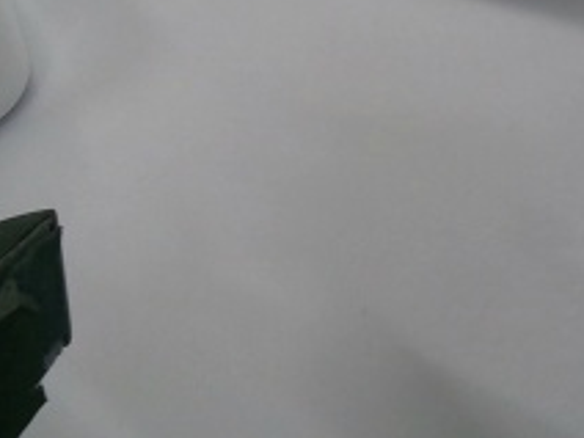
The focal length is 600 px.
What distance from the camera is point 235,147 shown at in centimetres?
18.8

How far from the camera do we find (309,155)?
0.182 m

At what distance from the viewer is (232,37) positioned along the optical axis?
21.9 cm

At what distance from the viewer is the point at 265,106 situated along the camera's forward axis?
7.72 inches

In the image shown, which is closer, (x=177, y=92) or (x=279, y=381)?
(x=279, y=381)

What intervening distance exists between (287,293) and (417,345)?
1.38 inches

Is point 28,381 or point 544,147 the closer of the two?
point 28,381

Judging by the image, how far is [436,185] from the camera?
0.551ft

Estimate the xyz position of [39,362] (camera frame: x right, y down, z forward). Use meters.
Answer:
(-0.034, 0.019, 0.081)

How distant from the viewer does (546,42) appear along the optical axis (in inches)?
7.61

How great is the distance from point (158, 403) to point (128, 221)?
0.057m

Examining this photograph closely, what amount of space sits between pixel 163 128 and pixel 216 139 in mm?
20

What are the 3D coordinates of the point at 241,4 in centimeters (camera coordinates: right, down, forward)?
(-2.0, -8.4, 23.0)

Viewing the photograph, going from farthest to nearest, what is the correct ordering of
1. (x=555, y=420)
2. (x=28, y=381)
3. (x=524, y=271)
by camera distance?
(x=524, y=271), (x=555, y=420), (x=28, y=381)

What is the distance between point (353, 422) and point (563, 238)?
7.1 cm

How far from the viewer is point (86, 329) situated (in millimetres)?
159

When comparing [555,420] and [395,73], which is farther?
[395,73]

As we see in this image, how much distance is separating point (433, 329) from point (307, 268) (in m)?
0.036

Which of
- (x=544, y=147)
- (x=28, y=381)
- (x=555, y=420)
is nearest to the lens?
(x=28, y=381)

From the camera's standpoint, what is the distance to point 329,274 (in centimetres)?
15.7

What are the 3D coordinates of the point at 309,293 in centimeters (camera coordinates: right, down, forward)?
(0.5, 1.9, 15.5)

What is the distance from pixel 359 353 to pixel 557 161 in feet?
0.259

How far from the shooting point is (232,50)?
214mm
